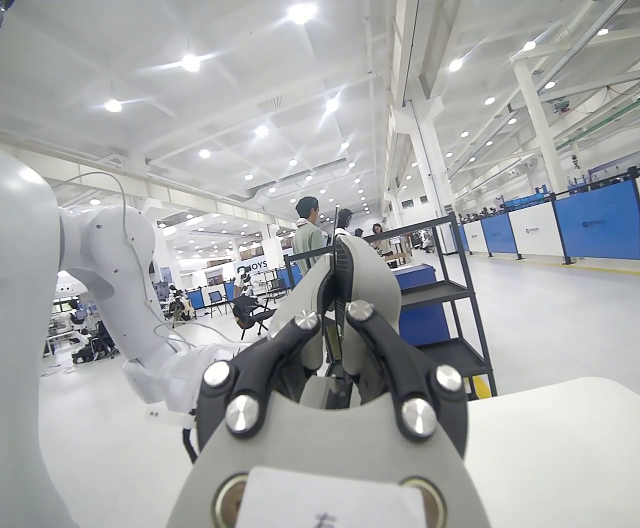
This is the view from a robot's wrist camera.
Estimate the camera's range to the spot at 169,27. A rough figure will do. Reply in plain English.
Approximately 6 feet.

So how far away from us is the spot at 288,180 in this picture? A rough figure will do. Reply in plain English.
I'd estimate 19 feet.

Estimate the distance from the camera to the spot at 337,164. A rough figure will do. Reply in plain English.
Around 19 feet.

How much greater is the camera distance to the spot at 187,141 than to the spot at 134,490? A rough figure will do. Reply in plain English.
The spot at 187,141 sits 8 feet further back.

